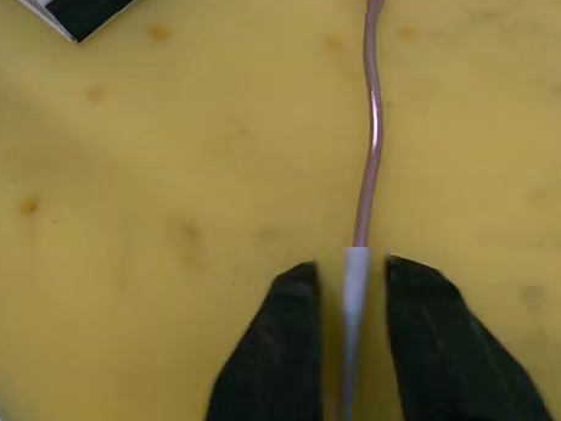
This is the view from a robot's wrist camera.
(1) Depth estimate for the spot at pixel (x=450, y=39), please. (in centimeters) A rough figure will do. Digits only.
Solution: 13
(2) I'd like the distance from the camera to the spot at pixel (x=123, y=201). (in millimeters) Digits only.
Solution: 115
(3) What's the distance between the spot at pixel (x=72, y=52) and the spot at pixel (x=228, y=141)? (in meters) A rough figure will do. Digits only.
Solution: 0.05
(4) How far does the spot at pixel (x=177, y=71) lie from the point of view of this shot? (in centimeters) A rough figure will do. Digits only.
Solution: 13
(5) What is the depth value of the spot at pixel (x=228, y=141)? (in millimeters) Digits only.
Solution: 120
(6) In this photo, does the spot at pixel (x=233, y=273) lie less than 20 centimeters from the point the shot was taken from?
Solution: yes
